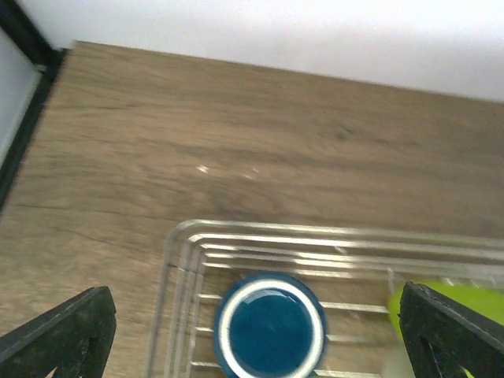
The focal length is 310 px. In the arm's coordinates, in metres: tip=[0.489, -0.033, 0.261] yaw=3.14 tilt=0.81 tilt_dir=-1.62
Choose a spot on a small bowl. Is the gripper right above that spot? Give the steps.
Small bowl: pixel (270, 327)
Spot straight below the gripper: (248, 309)
Offset right in the picture ~ 0.014 m
Offset up in the picture ~ -0.012 m
Picture right, in the arm's axes = (cos(yaw), sin(yaw)) = (cos(3.14), sin(3.14)) = (-1.000, 0.002)
Picture up, in the arm's axes = (-sin(yaw), cos(yaw)) = (-0.002, -1.000)
Move = offset right * picture right + offset up * picture up = 0.014 * (-1.000, 0.002) + (-0.012) * (-0.002, -1.000) = (-0.014, 0.012) m
New position = tip + move = (0.489, -0.033) + (-0.014, 0.012) = (0.475, -0.021) m
Length of the move = sqrt((-0.014)**2 + 0.012**2) = 0.018 m
Lined up (within 0.02 m)? 0.018 < 0.02, so yes
